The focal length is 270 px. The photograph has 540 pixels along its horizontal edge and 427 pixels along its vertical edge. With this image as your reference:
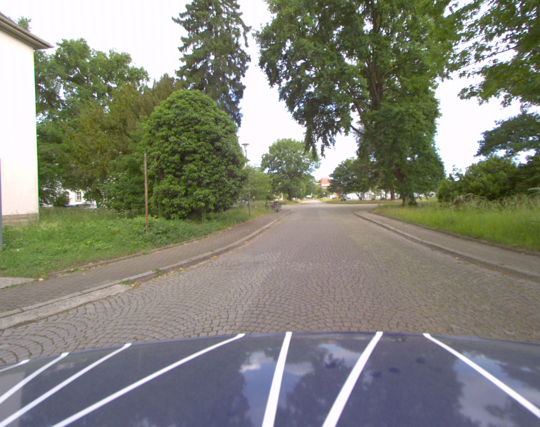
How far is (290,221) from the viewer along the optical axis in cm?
1889

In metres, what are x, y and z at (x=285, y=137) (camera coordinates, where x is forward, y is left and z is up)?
(71.13, -4.32, 20.50)

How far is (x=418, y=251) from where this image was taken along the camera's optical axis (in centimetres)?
796

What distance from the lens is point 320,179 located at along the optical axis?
7607 centimetres

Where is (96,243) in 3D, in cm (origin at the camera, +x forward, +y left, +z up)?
(818, 496, -85)

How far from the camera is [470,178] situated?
53.2 ft

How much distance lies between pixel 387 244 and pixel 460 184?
11.5 m

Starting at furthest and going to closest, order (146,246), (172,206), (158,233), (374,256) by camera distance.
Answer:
(172,206) > (158,233) > (146,246) > (374,256)

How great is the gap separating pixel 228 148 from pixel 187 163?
202cm

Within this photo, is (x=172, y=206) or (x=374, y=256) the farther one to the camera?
(x=172, y=206)

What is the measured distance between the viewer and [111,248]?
7.79 meters

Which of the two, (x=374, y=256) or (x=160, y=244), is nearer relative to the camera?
(x=374, y=256)

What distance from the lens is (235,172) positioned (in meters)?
13.6

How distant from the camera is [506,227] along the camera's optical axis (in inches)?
294

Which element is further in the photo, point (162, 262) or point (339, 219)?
point (339, 219)

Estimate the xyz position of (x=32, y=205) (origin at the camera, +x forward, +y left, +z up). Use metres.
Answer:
(17.87, 14.69, 0.56)

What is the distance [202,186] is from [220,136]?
250 cm

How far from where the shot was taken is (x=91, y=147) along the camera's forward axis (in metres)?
19.4

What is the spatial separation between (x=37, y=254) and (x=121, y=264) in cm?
182

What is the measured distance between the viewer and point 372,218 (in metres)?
18.4

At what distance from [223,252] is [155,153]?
272 inches

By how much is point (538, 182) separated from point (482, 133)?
15.1m

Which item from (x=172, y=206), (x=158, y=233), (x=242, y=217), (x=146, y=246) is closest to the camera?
(x=146, y=246)
